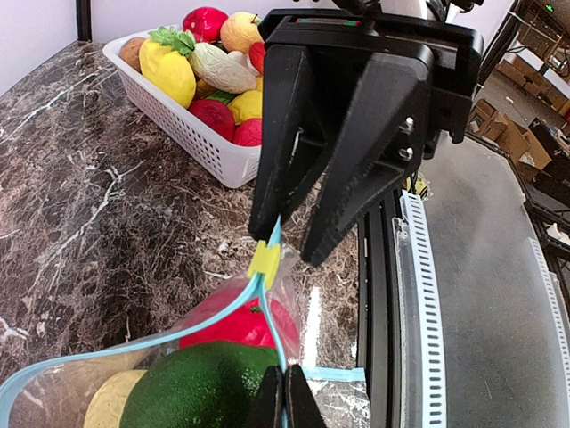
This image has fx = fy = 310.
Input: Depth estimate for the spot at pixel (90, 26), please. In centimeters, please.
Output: Around 61.6 cm.
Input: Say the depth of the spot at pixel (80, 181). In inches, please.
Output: I'd estimate 13.6 in.
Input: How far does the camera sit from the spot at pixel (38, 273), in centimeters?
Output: Roughly 26.1 cm.
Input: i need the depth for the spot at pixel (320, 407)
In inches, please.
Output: Depth: 10.1 in.
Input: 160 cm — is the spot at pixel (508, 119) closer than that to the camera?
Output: No
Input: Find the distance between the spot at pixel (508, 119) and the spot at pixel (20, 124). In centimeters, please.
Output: It's about 365.2 cm.
